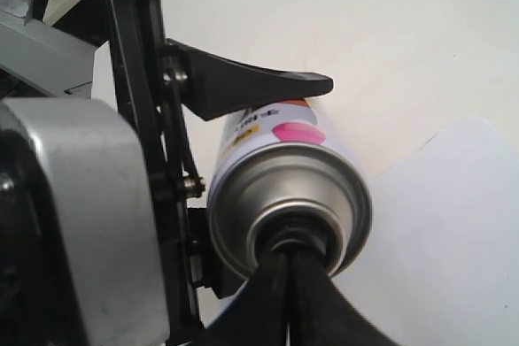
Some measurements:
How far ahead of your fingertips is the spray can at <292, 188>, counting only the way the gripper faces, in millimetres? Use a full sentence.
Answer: To be level with the spray can at <292, 188>, the gripper must still advance 23 millimetres.
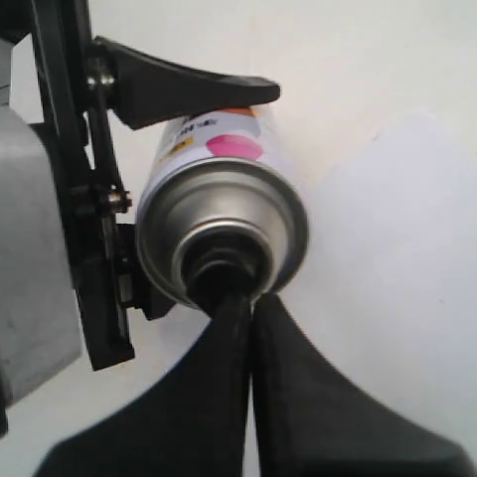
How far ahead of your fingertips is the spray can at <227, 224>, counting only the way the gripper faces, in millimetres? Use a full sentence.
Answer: To be level with the spray can at <227, 224>, the gripper must still advance 28 millimetres.
